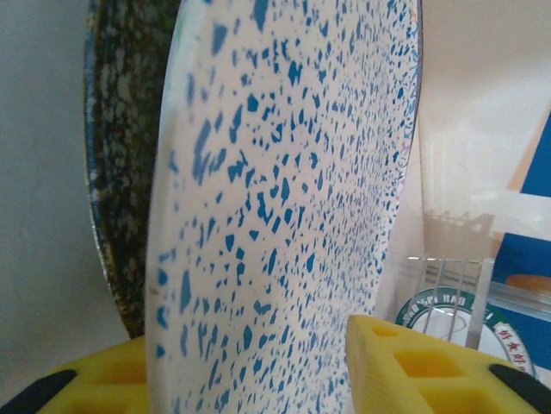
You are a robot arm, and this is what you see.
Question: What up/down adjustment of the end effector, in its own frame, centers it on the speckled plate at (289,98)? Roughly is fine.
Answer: 0.06 meters up

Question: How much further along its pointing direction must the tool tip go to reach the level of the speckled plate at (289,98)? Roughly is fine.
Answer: ~0.04 meters

